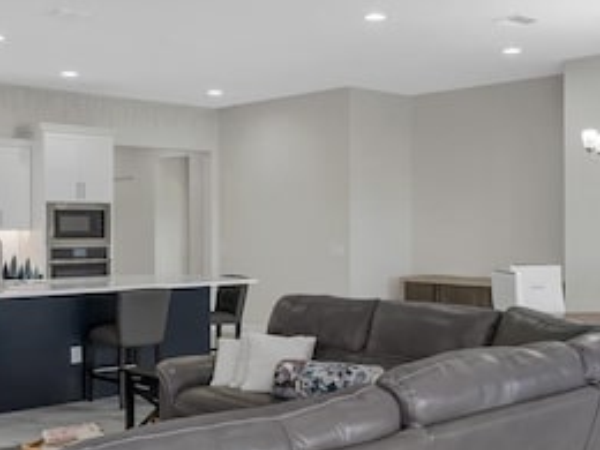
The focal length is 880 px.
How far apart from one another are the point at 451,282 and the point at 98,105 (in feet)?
14.1

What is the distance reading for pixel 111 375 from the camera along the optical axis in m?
6.70

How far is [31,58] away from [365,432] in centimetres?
657

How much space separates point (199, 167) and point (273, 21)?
4841mm

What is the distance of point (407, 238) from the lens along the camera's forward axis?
9740 mm

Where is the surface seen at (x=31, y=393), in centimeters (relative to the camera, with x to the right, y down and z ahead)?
(-192, 121, 646)

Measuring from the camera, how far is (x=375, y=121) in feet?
31.0

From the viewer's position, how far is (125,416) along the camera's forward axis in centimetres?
602

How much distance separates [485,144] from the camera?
902 centimetres

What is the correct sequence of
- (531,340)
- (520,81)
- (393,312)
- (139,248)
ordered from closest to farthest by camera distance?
(531,340)
(393,312)
(520,81)
(139,248)

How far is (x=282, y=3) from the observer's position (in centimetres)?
576

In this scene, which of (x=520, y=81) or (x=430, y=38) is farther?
(x=520, y=81)

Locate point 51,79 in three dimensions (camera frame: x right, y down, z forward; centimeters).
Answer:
(-243, -143, 884)

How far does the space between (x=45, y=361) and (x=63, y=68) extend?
2.93m

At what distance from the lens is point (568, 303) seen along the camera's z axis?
7.46 metres

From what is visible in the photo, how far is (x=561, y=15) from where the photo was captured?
19.6 feet

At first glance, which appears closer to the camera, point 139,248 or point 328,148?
point 328,148

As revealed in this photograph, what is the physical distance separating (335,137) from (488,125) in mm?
1587

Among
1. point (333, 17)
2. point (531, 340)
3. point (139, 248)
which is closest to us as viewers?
point (531, 340)

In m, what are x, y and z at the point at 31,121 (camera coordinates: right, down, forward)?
(-2.76, -1.07, 9.28)

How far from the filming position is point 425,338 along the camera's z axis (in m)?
4.53

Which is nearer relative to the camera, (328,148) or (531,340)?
(531,340)

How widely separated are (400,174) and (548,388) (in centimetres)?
746
